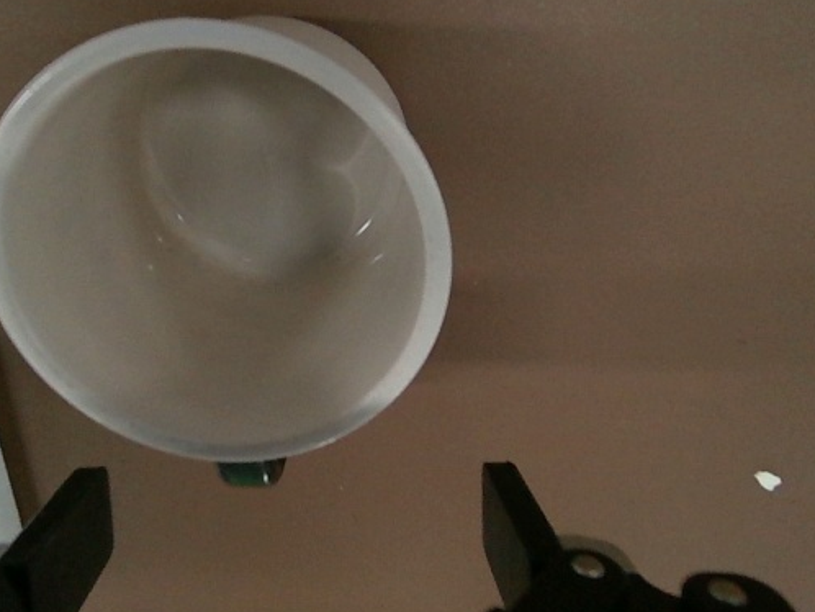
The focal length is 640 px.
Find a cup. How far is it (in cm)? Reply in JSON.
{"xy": [213, 247], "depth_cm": 22.0}
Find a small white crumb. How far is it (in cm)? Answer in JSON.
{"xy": [769, 481], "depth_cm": 24.4}
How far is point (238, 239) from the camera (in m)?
0.218
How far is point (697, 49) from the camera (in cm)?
18.6
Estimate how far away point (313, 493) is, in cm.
26.1
